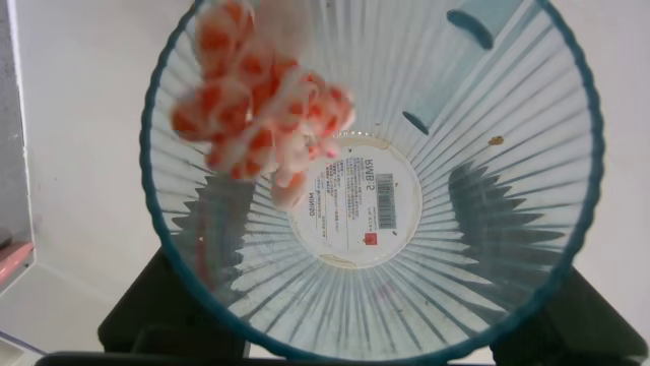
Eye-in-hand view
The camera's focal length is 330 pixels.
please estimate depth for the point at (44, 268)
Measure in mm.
It's 768 millimetres away.
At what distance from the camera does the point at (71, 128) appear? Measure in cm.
Somewhere near 37 centimetres.
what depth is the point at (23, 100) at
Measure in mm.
Roughly 351 millimetres from the viewpoint.
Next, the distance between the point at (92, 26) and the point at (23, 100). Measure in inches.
I'd say 7 inches.
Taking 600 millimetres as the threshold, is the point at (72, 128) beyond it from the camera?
No
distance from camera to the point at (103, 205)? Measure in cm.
It's 51 centimetres away.
